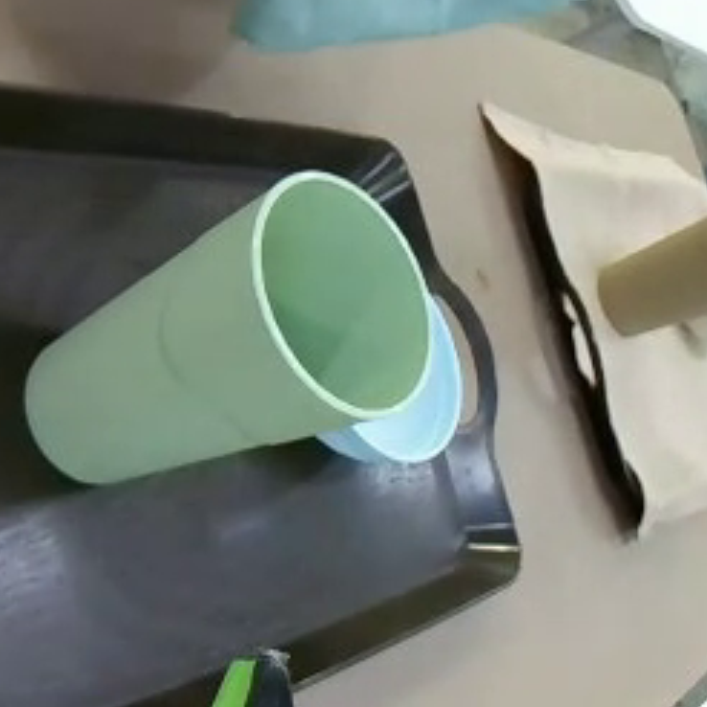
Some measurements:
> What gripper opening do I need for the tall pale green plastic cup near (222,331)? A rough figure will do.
7 centimeters
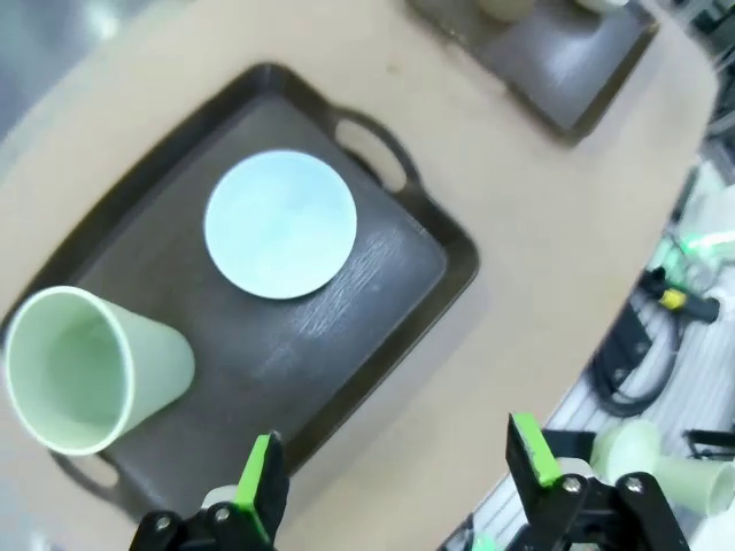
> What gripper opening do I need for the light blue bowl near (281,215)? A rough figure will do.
11 centimeters
